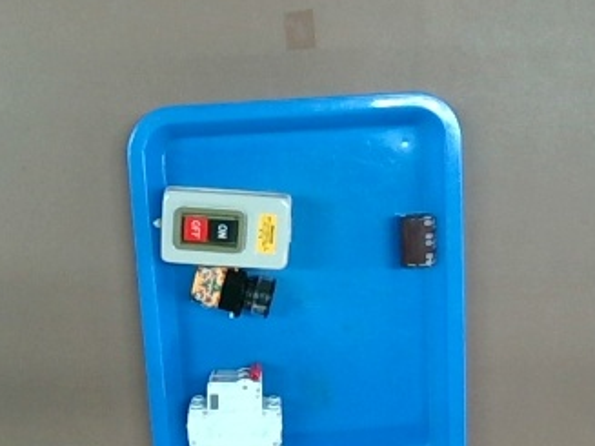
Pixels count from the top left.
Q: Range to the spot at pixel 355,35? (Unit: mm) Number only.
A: 584
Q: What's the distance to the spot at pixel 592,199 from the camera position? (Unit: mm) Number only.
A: 607
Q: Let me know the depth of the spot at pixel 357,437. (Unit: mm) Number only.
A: 616
